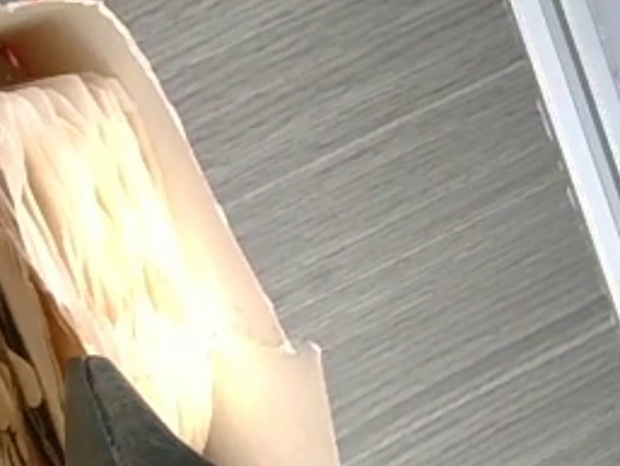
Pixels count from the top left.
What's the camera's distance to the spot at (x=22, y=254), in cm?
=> Maybe 17.1 centimetres.
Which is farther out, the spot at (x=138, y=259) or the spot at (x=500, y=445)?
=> The spot at (x=500, y=445) is deeper.
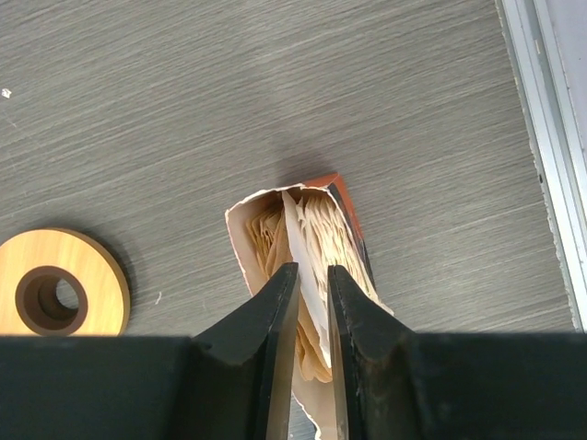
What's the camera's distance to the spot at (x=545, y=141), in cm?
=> Maybe 29.8 centimetres.
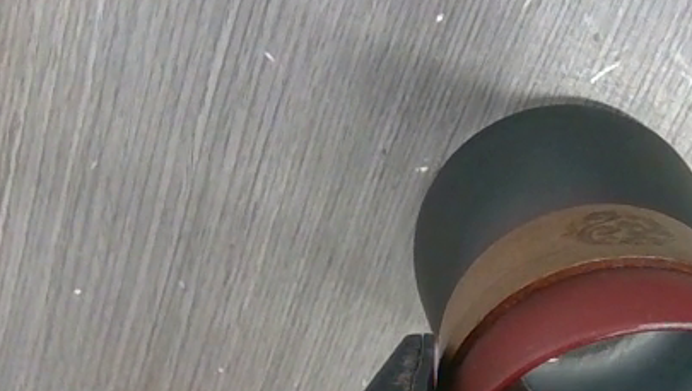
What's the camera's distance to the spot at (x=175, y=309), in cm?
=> Maybe 25.4 centimetres.
